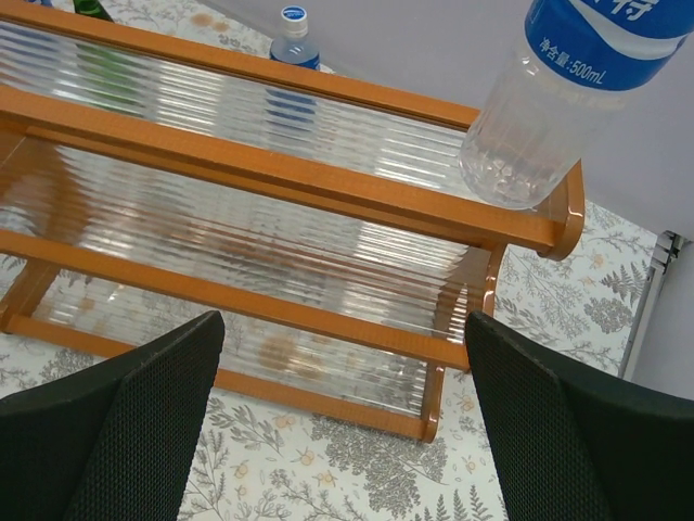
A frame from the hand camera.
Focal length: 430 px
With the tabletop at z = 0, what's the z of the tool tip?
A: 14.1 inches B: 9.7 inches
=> A
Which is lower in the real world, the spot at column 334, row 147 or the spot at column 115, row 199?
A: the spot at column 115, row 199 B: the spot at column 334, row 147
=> A
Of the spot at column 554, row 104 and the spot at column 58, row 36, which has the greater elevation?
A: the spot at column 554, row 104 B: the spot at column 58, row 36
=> A
